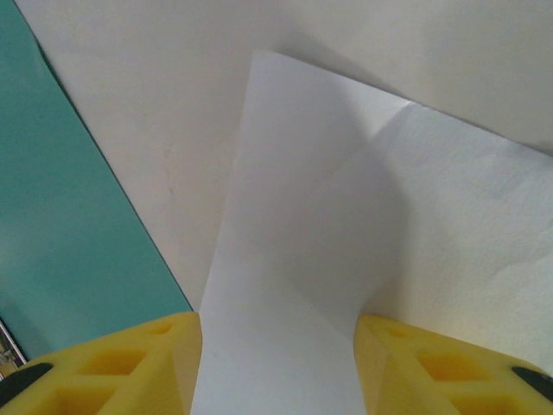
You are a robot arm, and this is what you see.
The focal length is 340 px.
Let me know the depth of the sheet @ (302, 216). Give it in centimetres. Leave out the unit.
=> 8.9
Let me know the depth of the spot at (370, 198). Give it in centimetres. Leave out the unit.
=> 7.8
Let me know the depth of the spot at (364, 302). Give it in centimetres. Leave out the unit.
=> 8.8
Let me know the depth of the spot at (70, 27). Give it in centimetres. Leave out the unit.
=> 10.7
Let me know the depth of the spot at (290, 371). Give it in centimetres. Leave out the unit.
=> 11.2
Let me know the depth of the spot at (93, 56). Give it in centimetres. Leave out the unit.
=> 10.6
